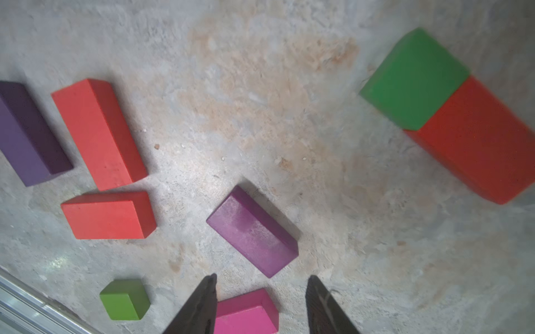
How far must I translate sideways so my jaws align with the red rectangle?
10.5 centimeters to the right
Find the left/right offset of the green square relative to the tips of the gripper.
7.2 centimeters to the right
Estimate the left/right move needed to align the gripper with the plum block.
0.7 centimeters to the left
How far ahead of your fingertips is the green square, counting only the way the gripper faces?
3.5 centimeters
